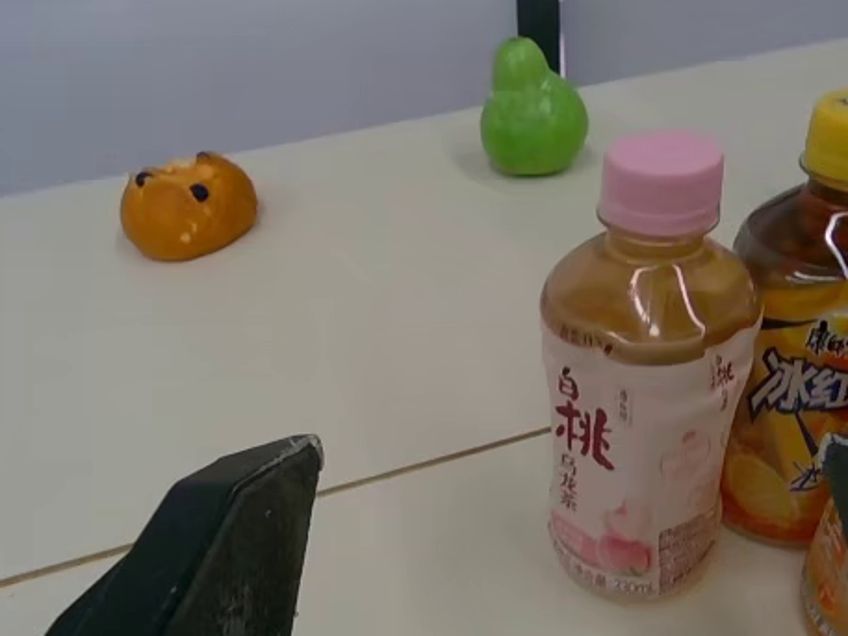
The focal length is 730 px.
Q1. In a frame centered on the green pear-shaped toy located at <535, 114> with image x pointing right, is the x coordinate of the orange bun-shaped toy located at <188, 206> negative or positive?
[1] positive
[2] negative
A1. 2

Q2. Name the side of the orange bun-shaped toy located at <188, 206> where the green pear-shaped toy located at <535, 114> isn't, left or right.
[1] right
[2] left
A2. 2

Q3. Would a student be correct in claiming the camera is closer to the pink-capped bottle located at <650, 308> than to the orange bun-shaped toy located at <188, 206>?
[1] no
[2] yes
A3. 2

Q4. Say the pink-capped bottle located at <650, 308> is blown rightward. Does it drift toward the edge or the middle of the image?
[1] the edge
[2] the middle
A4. 1

